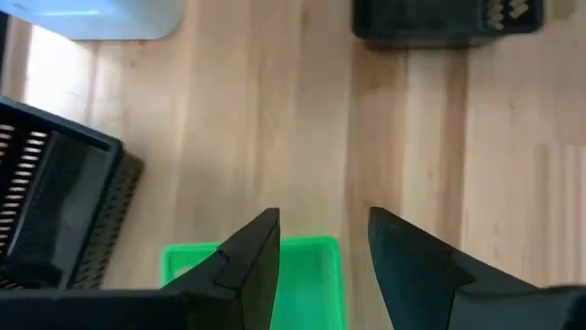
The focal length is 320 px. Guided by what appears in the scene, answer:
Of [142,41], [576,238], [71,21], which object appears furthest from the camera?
[142,41]

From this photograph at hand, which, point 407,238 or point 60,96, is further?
point 60,96

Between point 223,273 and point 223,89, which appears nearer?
point 223,273

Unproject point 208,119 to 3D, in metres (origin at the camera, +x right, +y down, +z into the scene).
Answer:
(-0.071, -0.038, 0.275)

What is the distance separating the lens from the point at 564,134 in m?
0.235

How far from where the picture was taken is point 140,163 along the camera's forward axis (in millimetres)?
272

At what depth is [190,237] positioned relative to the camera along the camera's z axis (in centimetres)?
26.9

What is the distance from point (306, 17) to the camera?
0.270m

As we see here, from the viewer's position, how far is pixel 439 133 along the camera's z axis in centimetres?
24.8

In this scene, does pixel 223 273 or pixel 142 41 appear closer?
pixel 223 273

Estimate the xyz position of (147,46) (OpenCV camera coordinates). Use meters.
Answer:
(-0.129, -0.105, 0.288)

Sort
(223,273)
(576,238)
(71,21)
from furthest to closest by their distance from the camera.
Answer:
(71,21)
(576,238)
(223,273)

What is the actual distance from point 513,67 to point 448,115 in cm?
6.1

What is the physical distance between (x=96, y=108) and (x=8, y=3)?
9.1 cm

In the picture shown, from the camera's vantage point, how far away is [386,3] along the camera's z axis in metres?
0.260

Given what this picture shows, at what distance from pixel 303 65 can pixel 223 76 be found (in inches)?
2.70

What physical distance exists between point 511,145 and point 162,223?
284 millimetres

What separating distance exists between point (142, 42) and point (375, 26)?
0.203 meters

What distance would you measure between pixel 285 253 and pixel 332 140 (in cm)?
9.7

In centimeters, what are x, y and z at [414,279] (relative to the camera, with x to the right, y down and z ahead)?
(2.8, 2.6, 7.3)

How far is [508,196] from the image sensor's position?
0.237 m

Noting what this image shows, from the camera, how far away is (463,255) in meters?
0.070

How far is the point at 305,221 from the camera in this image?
0.842 feet
